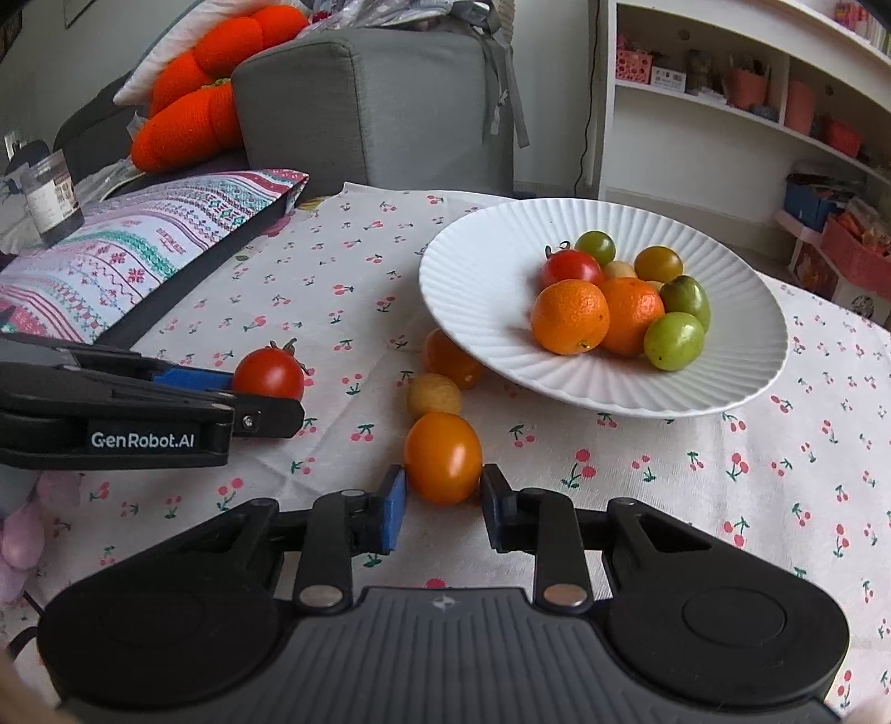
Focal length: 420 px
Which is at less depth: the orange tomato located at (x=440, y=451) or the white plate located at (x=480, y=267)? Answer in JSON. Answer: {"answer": "orange tomato"}
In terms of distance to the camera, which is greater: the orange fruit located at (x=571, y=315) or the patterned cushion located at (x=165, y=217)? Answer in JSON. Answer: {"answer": "patterned cushion"}
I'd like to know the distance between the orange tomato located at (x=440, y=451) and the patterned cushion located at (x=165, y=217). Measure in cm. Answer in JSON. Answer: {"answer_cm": 35.6}
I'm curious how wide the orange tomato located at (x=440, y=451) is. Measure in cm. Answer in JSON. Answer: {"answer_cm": 2.9}
